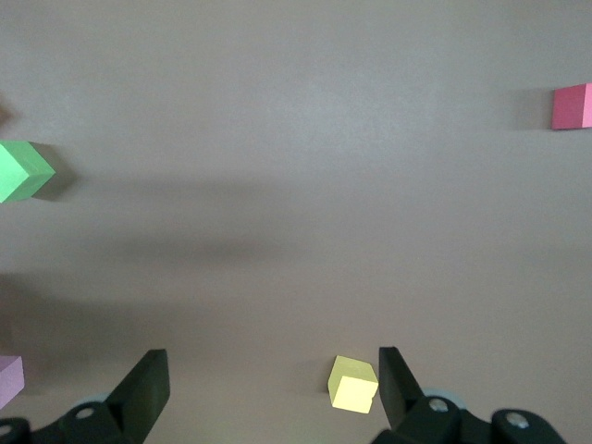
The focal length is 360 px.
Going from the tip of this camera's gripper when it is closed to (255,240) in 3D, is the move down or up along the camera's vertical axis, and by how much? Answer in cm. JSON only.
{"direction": "up", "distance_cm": 3.2}

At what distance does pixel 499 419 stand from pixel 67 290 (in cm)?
65.0

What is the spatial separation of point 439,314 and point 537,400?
0.27 metres

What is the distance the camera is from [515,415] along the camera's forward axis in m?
0.10

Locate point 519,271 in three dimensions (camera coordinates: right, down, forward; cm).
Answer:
(37.5, 8.2, 60.2)

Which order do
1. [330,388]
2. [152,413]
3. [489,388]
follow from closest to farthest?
1. [152,413]
2. [330,388]
3. [489,388]

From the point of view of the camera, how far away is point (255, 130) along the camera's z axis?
53.9cm

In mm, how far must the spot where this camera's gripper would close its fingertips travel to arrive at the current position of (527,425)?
101

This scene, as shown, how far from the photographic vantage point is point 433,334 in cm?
62.0

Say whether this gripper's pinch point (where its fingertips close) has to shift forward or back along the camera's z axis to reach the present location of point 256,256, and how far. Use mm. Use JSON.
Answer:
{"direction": "forward", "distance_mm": 415}

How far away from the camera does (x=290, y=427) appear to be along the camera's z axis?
649 mm

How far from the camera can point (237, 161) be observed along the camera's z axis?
547 millimetres

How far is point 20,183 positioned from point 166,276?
9.33 inches

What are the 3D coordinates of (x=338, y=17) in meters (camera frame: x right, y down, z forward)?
(0.057, -0.297, 0.511)

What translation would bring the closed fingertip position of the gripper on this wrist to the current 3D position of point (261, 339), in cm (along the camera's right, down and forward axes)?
(-5.2, 13.7, 44.6)

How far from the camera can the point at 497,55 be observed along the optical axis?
52.9cm

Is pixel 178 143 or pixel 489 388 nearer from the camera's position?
pixel 178 143

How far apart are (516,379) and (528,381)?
2.3 centimetres

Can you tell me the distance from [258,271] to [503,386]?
1.629ft

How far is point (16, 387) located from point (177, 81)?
567 millimetres

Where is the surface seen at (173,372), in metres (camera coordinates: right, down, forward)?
(-0.216, 0.258, 0.616)

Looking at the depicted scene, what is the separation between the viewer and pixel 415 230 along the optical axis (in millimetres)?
580

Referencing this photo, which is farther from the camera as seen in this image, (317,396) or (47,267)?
(317,396)

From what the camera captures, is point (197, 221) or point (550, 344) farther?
point (550, 344)

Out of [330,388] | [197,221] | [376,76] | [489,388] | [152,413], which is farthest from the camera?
[489,388]

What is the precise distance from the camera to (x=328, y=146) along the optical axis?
548 millimetres

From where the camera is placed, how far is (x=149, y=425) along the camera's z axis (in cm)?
12.9
